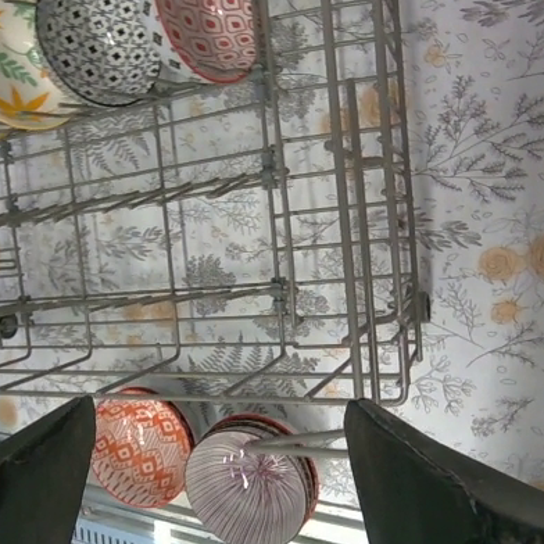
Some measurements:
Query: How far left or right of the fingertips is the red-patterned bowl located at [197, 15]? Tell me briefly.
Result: 2.3 centimetres left to line up with the red-patterned bowl located at [197, 15].
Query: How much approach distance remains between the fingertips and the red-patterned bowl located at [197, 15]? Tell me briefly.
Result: 40.8 centimetres forward.
